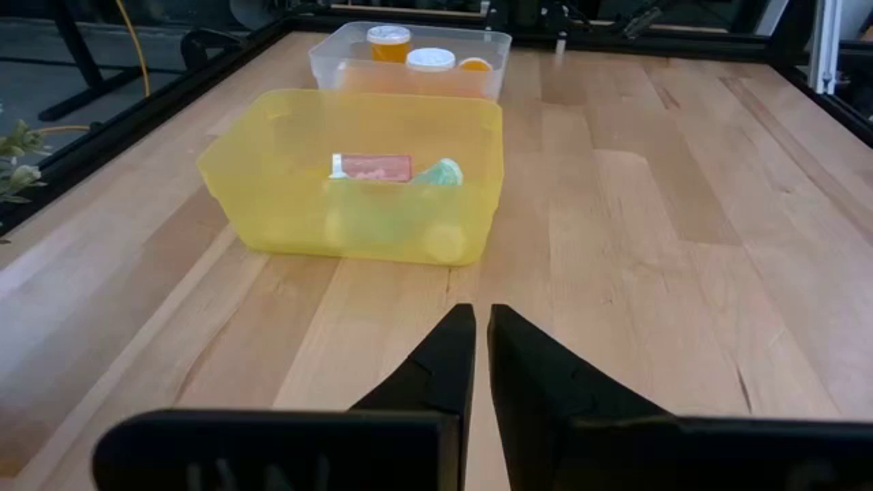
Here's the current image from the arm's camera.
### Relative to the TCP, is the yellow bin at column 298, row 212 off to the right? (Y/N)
N

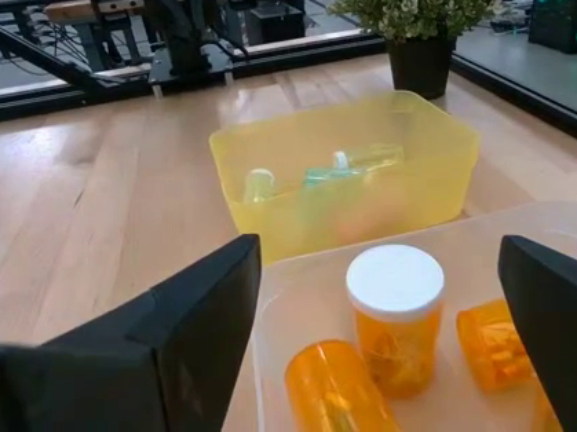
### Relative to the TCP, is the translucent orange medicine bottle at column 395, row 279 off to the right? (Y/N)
Y

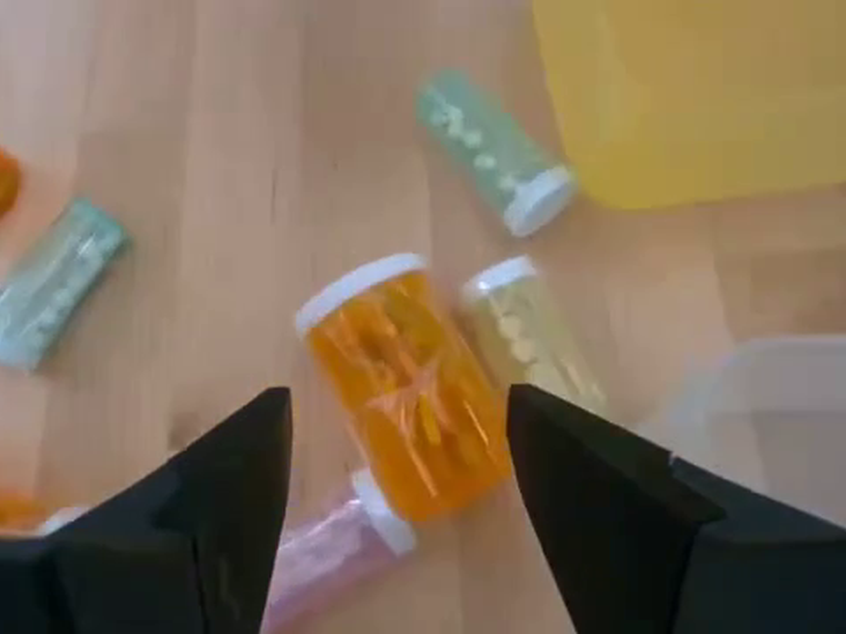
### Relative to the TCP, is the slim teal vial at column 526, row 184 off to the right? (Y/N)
Y

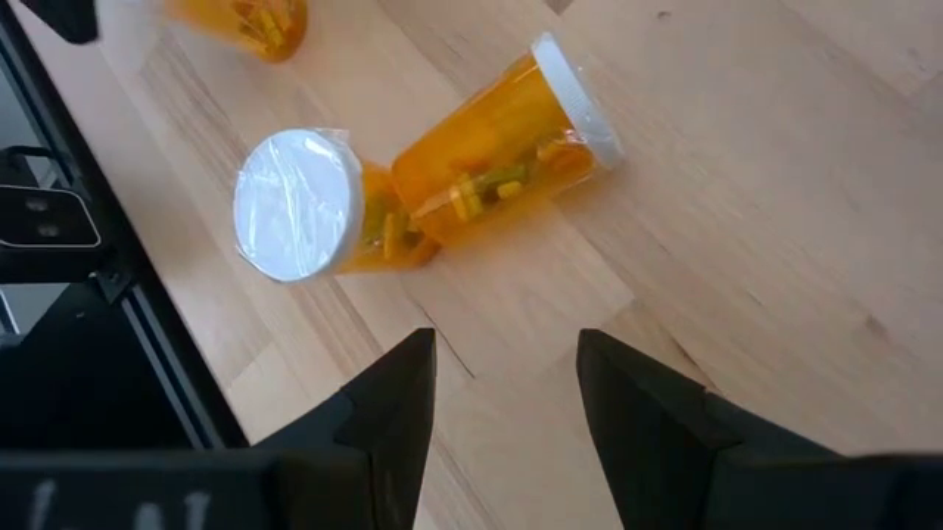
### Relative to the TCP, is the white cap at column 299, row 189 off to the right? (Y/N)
N

